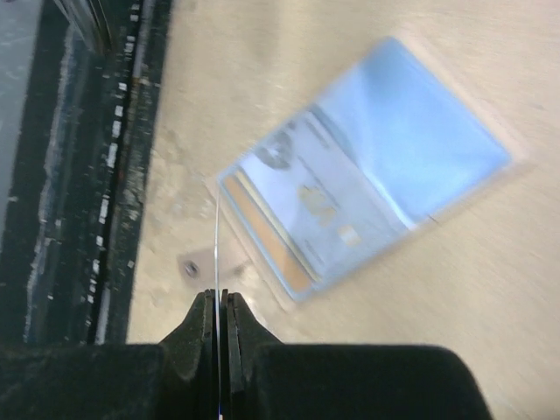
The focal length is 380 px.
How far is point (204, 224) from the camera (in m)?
0.272
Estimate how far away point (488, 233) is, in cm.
20.0
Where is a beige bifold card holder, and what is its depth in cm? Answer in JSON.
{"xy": [381, 157], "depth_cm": 21.5}
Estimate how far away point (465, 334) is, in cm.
20.0
